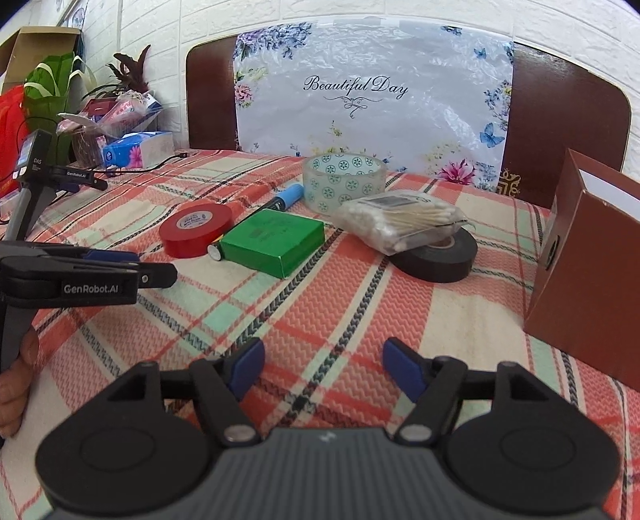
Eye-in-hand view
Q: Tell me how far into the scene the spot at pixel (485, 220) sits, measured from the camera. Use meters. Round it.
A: 0.29 meters
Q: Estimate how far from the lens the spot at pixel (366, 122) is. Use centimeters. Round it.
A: 41 centimeters
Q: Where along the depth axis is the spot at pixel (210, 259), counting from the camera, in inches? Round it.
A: 9 inches
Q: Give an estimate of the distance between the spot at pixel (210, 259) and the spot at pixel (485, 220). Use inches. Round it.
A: 11 inches
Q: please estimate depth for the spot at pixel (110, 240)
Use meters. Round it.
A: 0.26 meters
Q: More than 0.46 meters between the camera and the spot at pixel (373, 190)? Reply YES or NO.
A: NO
